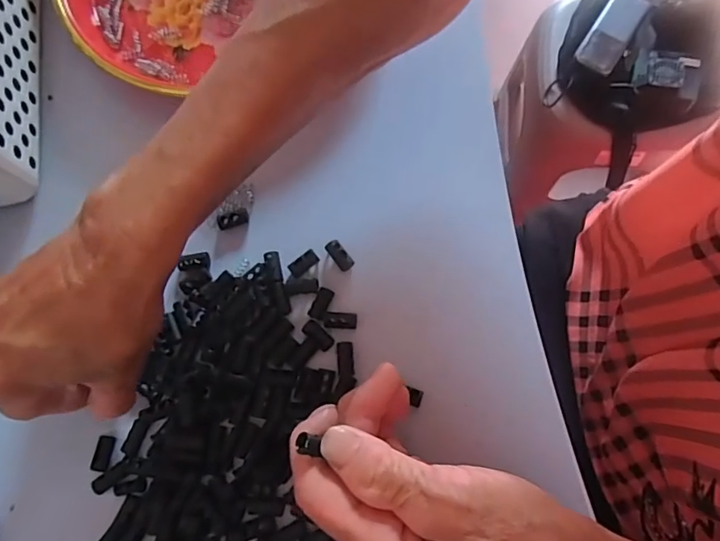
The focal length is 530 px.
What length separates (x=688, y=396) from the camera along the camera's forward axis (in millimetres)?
299

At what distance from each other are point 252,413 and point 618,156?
68.5 centimetres

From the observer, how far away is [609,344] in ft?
1.205

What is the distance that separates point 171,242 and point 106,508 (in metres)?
0.162

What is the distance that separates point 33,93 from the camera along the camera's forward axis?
1.119 feet

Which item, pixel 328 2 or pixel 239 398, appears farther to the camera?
pixel 239 398

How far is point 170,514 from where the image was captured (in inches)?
10.80

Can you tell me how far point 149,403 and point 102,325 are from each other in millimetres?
93

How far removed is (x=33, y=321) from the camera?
217 millimetres

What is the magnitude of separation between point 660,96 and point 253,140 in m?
0.653

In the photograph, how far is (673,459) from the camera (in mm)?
328

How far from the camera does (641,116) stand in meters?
0.704

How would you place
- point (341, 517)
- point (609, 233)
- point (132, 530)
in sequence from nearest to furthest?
1. point (341, 517)
2. point (132, 530)
3. point (609, 233)

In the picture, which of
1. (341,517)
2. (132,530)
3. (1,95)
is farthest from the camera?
(1,95)

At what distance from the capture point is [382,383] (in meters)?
0.238

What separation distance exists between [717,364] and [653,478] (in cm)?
12.0

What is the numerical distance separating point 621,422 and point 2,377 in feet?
1.160

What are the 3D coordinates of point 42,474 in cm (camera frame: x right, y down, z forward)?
(-17.5, 11.2, 29.3)

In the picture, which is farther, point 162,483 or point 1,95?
point 1,95

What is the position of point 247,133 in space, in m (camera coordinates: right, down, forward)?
(-0.046, -0.056, 0.218)

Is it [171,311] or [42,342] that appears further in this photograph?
[171,311]

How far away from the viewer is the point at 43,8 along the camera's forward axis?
361 mm

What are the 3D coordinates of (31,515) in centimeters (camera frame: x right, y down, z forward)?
(-17.8, 13.3, 28.7)
